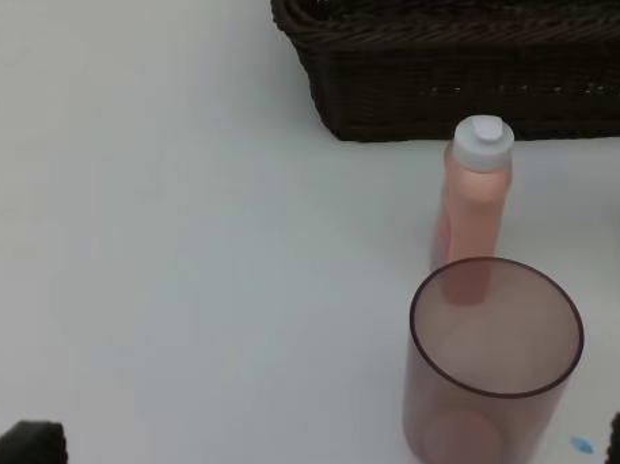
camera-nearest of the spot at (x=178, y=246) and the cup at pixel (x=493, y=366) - the cup at pixel (x=493, y=366)
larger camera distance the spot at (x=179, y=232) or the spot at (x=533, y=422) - the spot at (x=179, y=232)
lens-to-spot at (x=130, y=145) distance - 55.5 cm
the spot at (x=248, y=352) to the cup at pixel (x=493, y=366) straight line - 13.1 cm
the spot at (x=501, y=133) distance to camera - 38.4 cm
